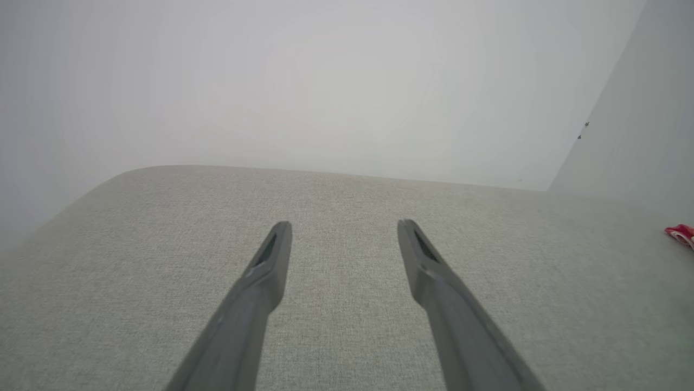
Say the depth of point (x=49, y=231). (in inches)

11.8 in

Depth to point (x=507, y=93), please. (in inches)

25.0 in

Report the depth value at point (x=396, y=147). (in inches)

26.3 in

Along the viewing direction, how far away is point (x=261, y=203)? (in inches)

14.4 in

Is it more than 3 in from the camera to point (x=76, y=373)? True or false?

True

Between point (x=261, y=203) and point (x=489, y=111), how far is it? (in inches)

23.1 in

